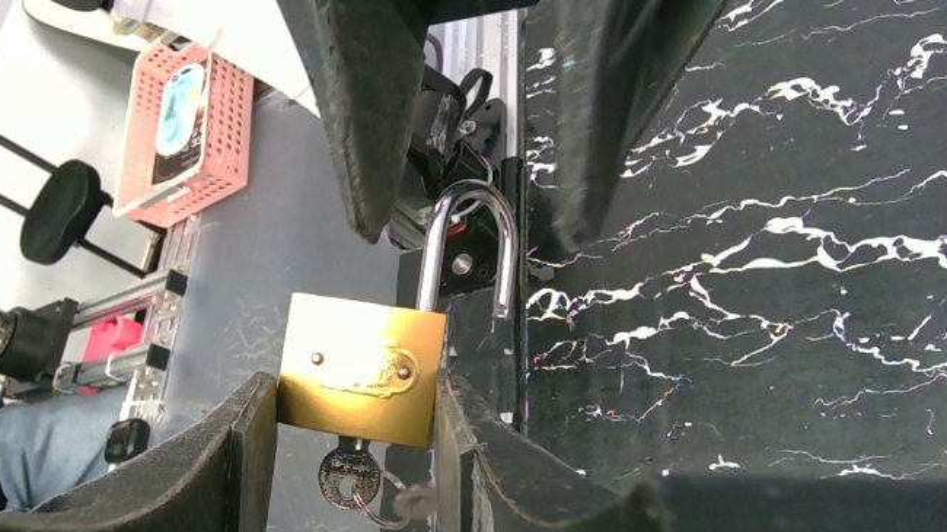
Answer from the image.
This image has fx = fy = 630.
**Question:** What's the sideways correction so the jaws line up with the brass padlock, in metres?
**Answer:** Right: 0.002 meters.

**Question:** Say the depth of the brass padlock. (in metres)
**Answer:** 0.144 meters.

